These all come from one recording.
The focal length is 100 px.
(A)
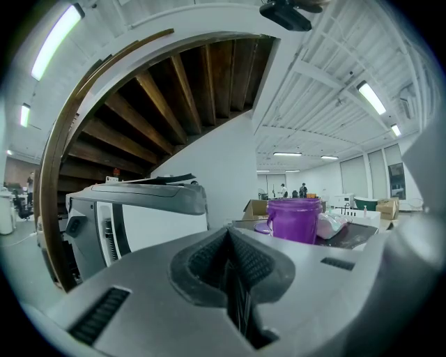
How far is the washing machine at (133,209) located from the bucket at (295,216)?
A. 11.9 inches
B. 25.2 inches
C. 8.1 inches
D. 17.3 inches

D

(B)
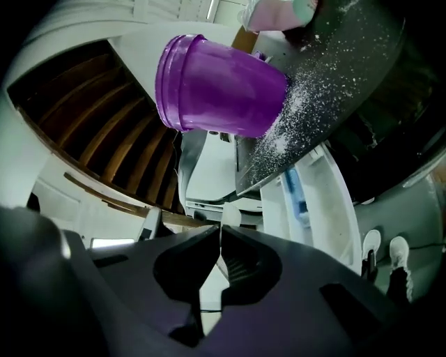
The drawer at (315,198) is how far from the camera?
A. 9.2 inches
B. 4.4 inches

B

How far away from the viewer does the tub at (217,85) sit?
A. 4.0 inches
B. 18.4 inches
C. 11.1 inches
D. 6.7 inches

A

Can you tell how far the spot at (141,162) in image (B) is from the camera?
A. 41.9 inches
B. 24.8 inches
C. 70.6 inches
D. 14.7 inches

A

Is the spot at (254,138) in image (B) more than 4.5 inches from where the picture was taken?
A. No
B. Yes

B

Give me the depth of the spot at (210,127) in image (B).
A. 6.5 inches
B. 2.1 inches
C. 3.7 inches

A

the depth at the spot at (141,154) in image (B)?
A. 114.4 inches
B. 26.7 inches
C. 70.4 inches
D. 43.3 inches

D

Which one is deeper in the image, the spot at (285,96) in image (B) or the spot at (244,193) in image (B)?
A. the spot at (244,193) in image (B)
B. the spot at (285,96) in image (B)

A

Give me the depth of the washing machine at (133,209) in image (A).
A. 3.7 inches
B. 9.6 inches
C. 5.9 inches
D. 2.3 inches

B

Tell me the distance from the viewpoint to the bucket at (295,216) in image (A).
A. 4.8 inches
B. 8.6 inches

B

